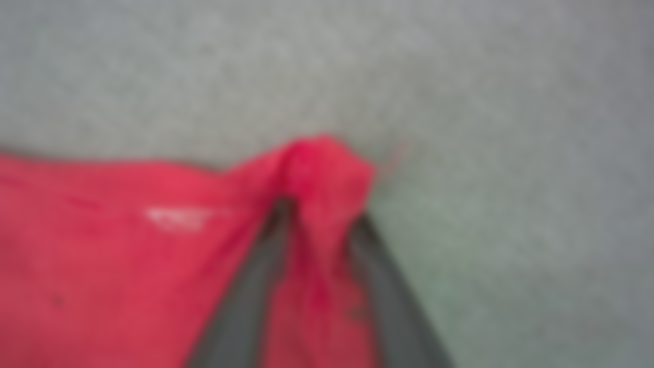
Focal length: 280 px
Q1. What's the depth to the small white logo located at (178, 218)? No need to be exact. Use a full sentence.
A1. In this image, the depth of the small white logo located at (178, 218) is roughly 3 in.

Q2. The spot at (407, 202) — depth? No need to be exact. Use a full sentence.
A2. The distance from the camera to the spot at (407, 202) is 4 in.

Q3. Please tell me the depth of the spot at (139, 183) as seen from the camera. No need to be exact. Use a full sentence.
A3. Relative to the camera, the spot at (139, 183) sits at a depth of 3 in.

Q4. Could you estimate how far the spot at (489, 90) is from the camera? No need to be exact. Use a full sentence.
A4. The camera sees the spot at (489, 90) at a depth of 4 in.

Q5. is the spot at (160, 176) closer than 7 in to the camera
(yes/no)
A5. yes

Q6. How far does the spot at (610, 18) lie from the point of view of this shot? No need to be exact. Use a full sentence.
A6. From the look of it, the spot at (610, 18) is 4 in from the camera.

